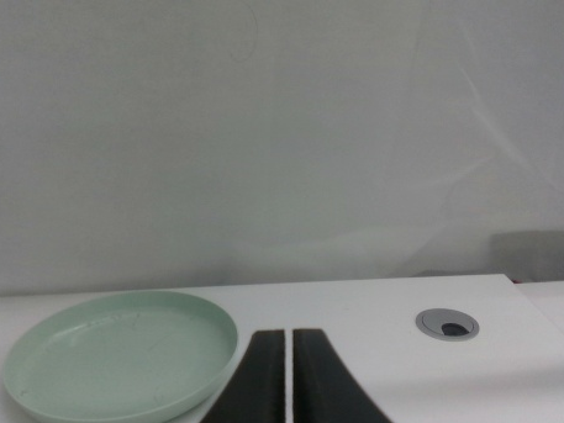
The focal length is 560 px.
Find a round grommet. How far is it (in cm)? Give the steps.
Pixel: (444, 324)
Edge pixels: (417, 324), (478, 324)
Apparent span = 478 - 417 = 61 px
Physical span ≈ 5.5 cm
Depth = focal length × physical span / apparent span = 560 × 5.5 / 61 = 50.5 cm
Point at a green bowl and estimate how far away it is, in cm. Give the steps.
Pixel: (126, 358)
Edge pixels: (9, 392), (235, 333)
Apparent span = √((235 - 9)² + (392 - 333)²) = 234 px
Physical span ≈ 18.1 cm
Depth = focal length × physical span / apparent span = 560 × 18.1 / 234 = 43.3 cm
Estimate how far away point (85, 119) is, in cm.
55.0
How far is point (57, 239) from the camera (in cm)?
58.9
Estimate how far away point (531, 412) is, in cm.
40.2
